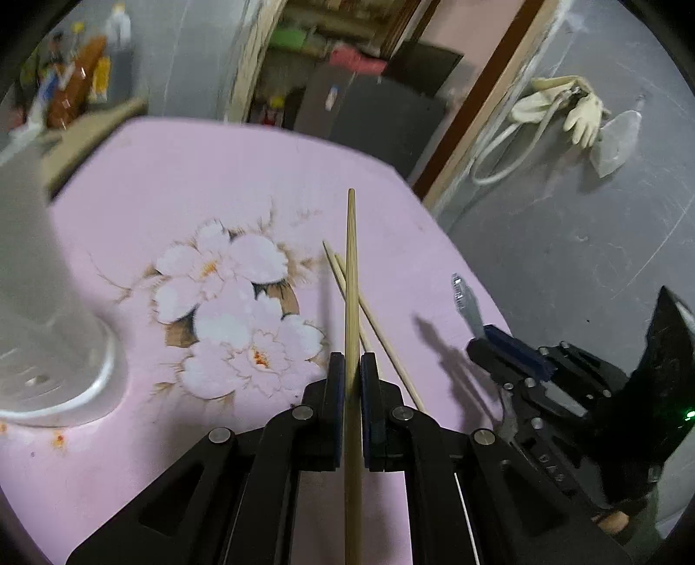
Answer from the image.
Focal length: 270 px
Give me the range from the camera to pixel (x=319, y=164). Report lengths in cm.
34.9 centimeters.

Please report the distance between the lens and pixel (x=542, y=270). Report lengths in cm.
66.7 centimeters.

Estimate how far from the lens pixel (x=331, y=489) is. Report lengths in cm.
It's about 12.8 centimeters away.

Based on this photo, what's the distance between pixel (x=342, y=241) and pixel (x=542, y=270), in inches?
Approximately 28.7 inches.

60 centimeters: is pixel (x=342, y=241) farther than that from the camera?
no

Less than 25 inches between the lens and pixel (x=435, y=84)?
no

